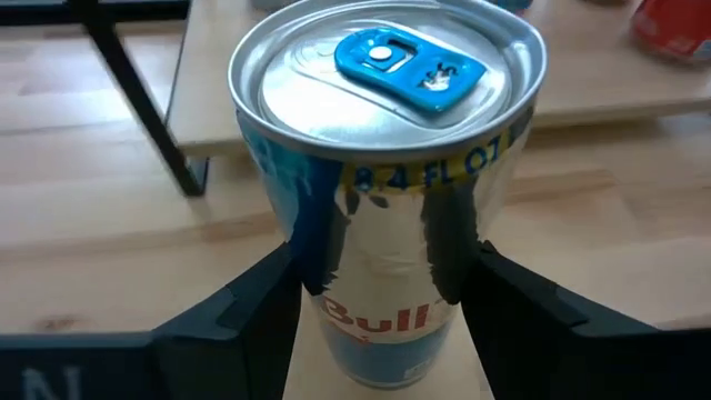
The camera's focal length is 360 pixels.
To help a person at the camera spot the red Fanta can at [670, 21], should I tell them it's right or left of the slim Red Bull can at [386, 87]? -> Right.
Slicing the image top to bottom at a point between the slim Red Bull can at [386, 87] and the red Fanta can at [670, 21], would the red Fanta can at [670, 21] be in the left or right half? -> Right.
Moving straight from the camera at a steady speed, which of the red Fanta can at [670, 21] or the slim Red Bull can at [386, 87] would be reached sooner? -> The slim Red Bull can.
